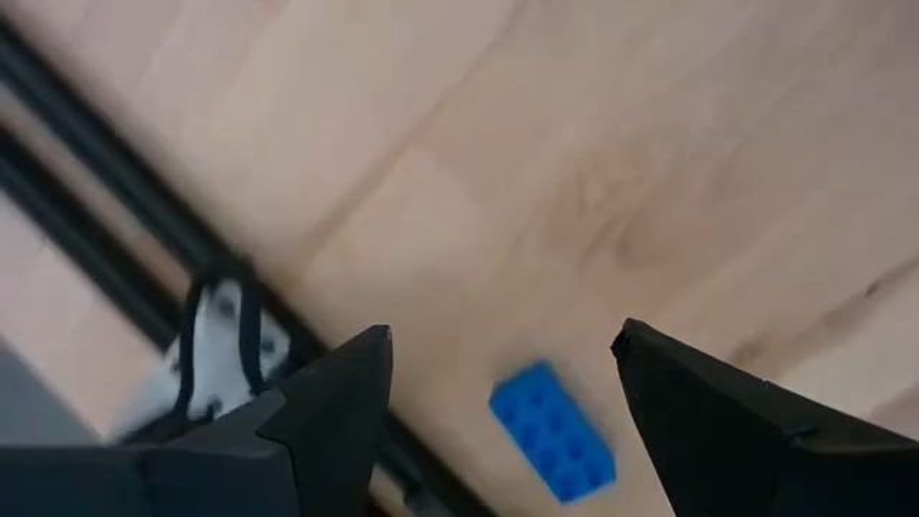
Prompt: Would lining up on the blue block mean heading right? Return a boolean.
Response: True

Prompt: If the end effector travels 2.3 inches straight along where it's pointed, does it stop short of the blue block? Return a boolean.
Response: True

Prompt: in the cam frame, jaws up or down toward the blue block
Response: Down.

